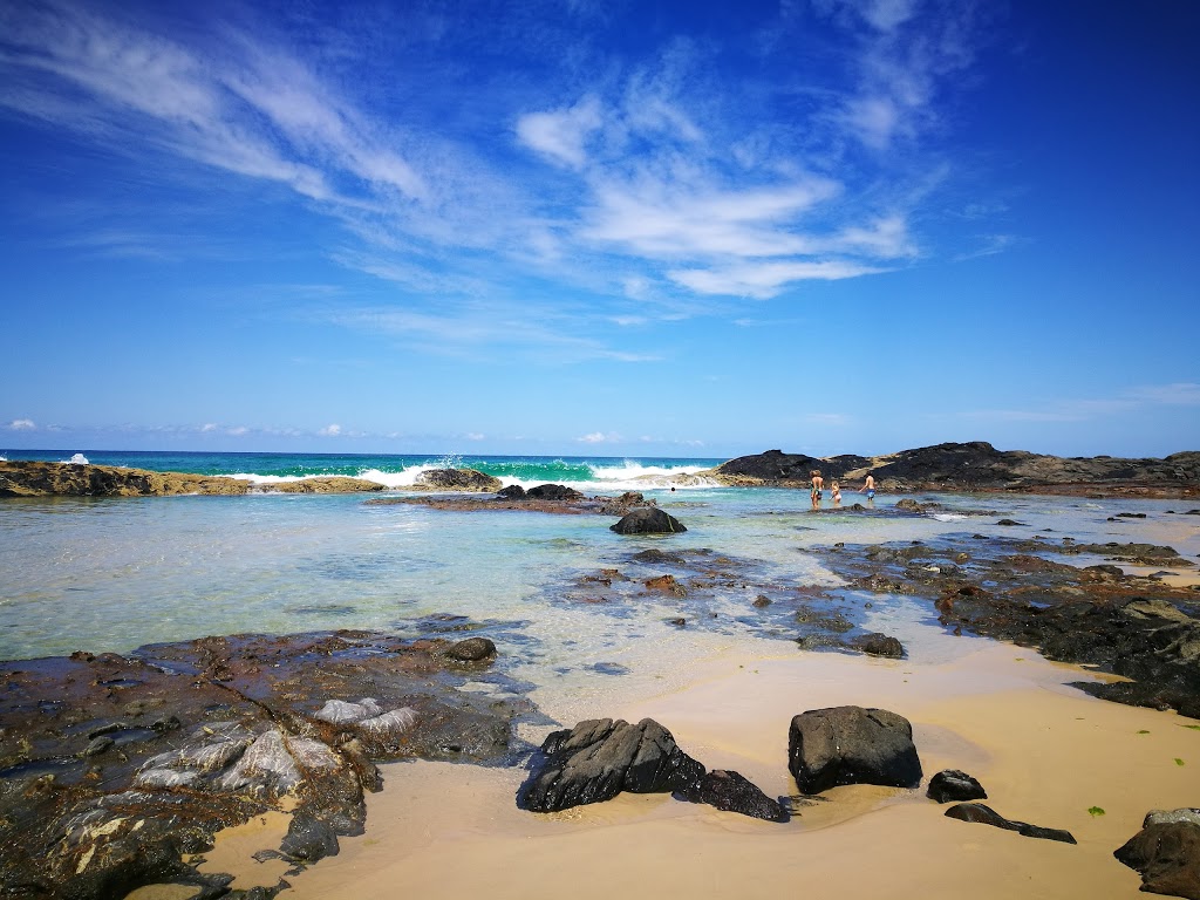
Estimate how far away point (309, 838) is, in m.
3.854
